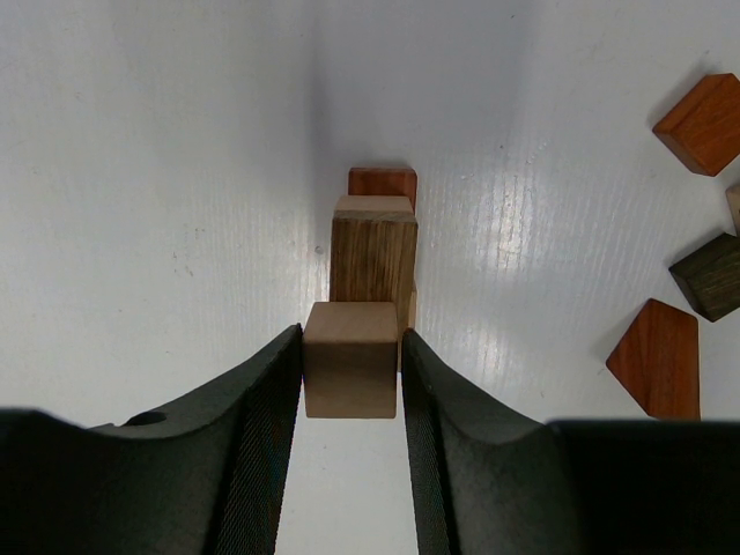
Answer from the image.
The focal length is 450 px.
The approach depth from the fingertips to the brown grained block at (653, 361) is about 0.027 metres.
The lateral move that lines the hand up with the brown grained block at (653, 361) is 0.141 metres to the right.
